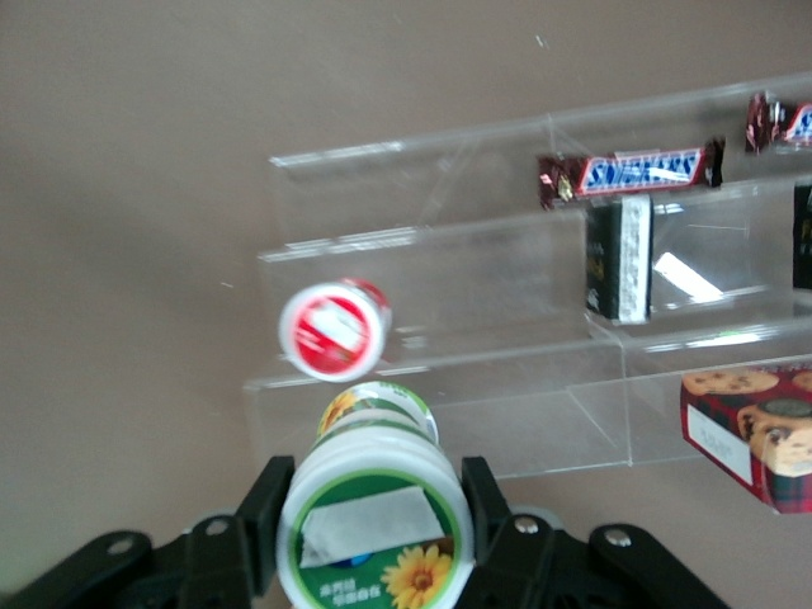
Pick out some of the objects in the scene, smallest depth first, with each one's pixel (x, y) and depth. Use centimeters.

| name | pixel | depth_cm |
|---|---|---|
| red cookie box | [754, 423] | 22.3 |
| red white canister | [335, 331] | 27.3 |
| Snickers candy bar | [782, 127] | 36.8 |
| Snickers candy bar | [562, 180] | 38.3 |

